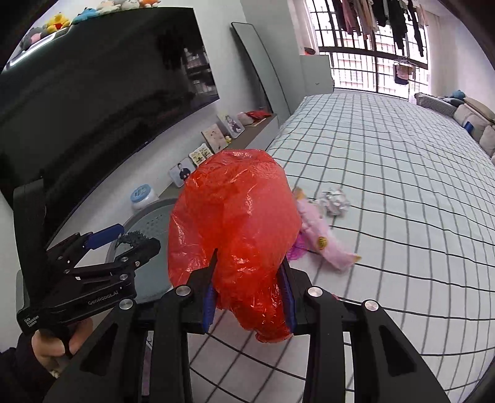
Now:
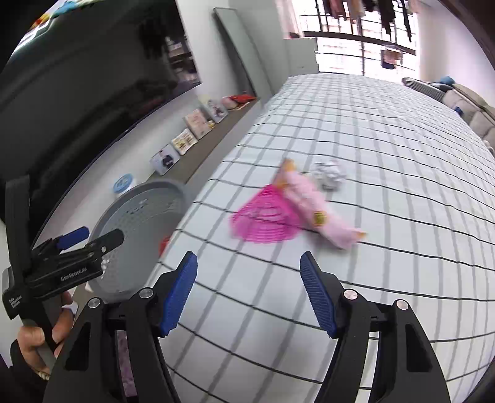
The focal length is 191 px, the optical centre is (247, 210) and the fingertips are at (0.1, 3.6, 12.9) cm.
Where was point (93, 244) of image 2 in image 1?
[125, 258]
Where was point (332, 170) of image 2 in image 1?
[337, 199]
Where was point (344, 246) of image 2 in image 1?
[341, 268]
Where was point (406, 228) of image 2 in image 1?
[402, 252]
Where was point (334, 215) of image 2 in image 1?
[335, 241]
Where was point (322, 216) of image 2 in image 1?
[325, 241]
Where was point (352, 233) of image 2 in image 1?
[348, 257]
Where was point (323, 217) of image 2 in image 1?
[325, 242]
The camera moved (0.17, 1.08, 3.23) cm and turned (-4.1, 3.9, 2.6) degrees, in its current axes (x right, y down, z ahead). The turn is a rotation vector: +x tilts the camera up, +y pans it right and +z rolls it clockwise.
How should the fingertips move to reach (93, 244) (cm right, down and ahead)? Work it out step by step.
In image 1: (125, 258)
Lens distortion: too large to triangulate
Depth by eye ≈ 13.2 cm
Right of the camera ≈ -14.5 cm
Down from the camera ≈ 3.2 cm
From the fingertips = (right, down, depth) - fingertips = (-14.5, 3.2, 13.2) - (0.1, 3.6, 12.9) = (-14.6, -0.4, 0.3) cm
Between the fingers? no
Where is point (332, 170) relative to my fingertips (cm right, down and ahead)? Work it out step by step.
In image 1: (337, 199)
Lens distortion: too large to triangulate
Depth by eye ≈ 20.6 cm
Right of the camera ≈ 10.0 cm
Down from the camera ≈ -4.7 cm
From the fingertips = (right, down, depth) - fingertips = (10.0, -4.7, 20.6) - (0.1, 3.6, 12.9) = (9.9, -8.3, 7.7) cm
Between the fingers? no
